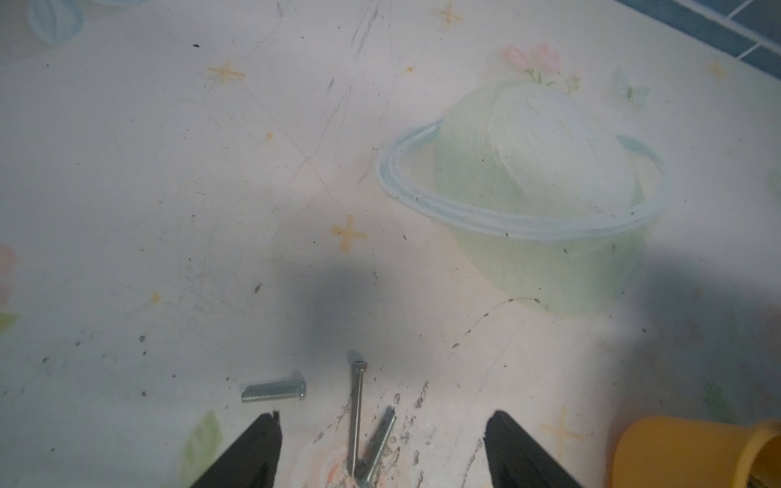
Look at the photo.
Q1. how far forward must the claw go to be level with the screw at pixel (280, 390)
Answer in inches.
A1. Estimated 1.6 in.

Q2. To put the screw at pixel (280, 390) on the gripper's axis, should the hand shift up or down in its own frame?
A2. Go down.

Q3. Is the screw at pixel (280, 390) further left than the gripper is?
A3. Yes

